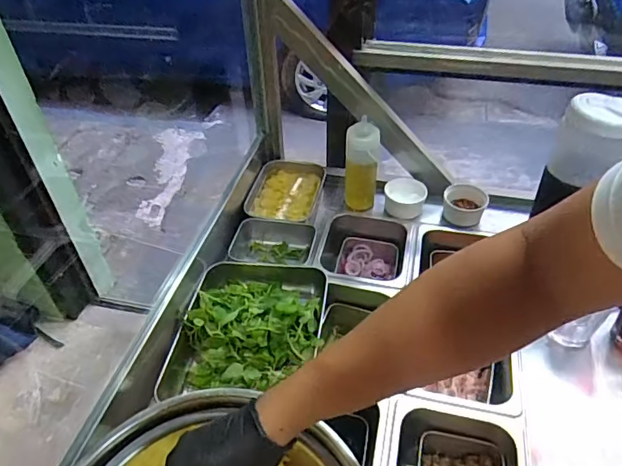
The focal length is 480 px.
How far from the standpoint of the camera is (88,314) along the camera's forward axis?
168.9 centimetres

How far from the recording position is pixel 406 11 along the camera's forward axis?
2239 millimetres

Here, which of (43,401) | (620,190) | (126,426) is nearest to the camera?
(620,190)

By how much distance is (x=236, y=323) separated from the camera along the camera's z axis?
69.5 centimetres

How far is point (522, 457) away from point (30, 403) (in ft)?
4.66

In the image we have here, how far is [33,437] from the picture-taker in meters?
1.42

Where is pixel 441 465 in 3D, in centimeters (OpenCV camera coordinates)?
(17.7, 31.6, 65.5)

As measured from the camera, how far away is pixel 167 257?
2235 mm

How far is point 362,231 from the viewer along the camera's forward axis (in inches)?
36.16

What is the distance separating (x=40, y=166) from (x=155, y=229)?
2.808 feet

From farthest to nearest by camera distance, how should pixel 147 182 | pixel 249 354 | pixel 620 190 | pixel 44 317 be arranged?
pixel 147 182 → pixel 44 317 → pixel 249 354 → pixel 620 190

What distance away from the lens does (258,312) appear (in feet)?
2.30

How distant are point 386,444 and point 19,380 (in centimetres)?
141.6

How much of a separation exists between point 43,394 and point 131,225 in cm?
100.5

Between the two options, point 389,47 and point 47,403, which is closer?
point 389,47

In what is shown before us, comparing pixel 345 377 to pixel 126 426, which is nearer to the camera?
pixel 345 377

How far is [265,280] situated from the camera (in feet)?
2.59

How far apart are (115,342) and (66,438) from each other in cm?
34.0

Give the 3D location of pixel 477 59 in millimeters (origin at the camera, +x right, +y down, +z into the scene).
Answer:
(291, -303, 848)

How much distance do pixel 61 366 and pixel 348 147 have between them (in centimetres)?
131.2

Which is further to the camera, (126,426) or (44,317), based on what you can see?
(44,317)

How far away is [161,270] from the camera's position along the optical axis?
2.17 metres

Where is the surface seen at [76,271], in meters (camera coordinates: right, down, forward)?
(-0.815, 0.135, 1.663)
